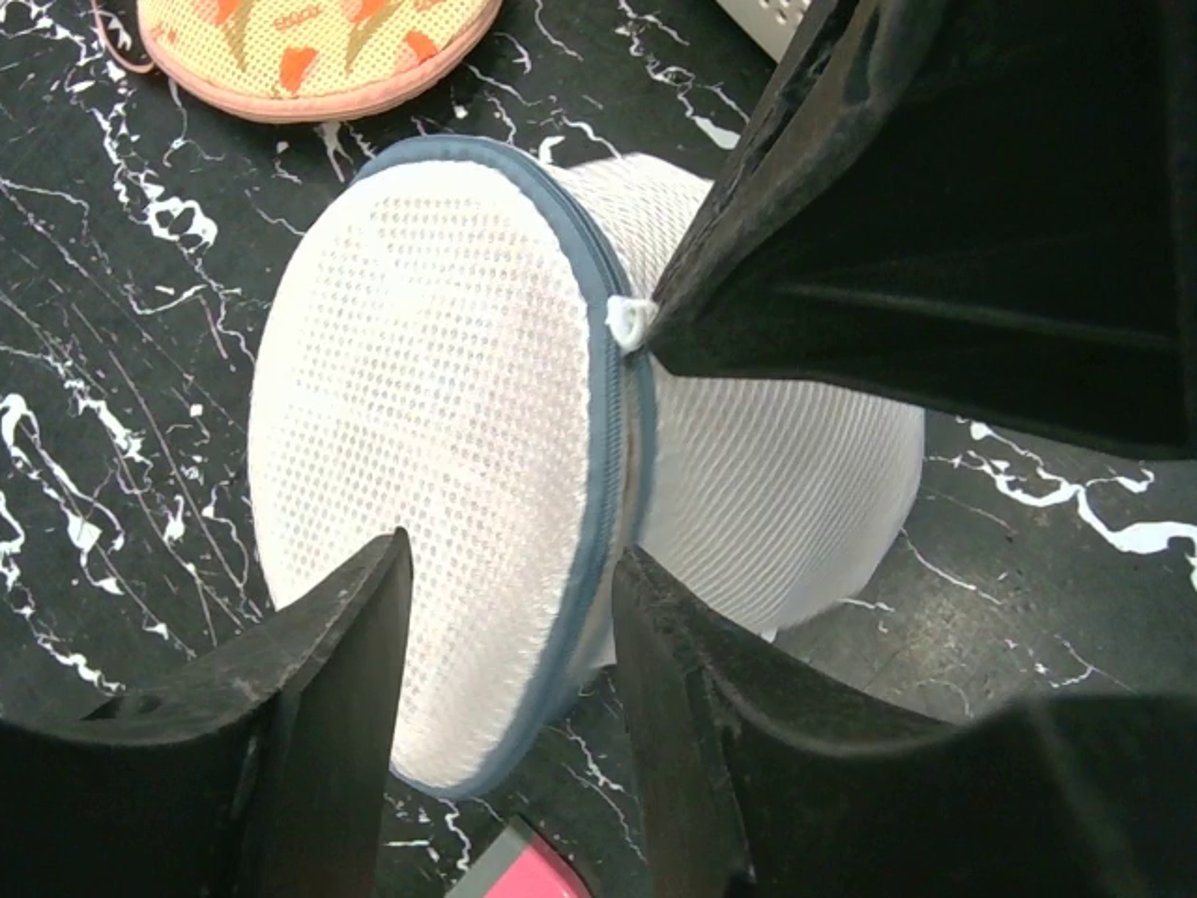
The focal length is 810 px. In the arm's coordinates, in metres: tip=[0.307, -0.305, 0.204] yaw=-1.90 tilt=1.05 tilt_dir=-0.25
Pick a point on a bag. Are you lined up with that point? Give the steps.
Bag: pixel (679, 472)
Going straight down, the gripper lands at: (518, 561)
Gap right in the picture: about 0.032 m
Gap up in the picture: about 0.020 m
Picture right, in the arm's axes = (cos(yaw), sin(yaw)) = (cos(-1.90), sin(-1.90)) = (-0.323, -0.946)
Picture up, in the arm's axes = (-sin(yaw), cos(yaw)) = (0.946, -0.323)
Move = gap right * picture right + gap up * picture up = 0.032 * (-0.323, -0.946) + 0.020 * (0.946, -0.323) = (0.009, -0.037) m
New position = tip + move = (0.307, -0.305) + (0.009, -0.037) = (0.316, -0.342) m
Length of the move = sqrt(0.009^2 + (-0.037)^2) = 0.038 m
Lined up (within 0.02 m)? 0.038 >= 0.02, so no
